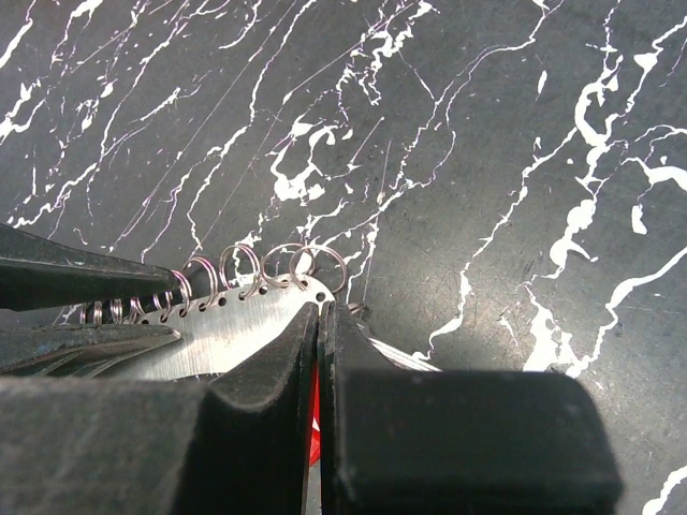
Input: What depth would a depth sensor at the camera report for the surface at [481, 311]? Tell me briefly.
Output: Somewhere near 16.4 cm.
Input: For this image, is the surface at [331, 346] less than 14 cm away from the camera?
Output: Yep.
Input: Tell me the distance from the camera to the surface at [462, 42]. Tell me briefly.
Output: The depth is 19.0 cm.
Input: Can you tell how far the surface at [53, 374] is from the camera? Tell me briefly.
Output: It's 16.2 cm away.
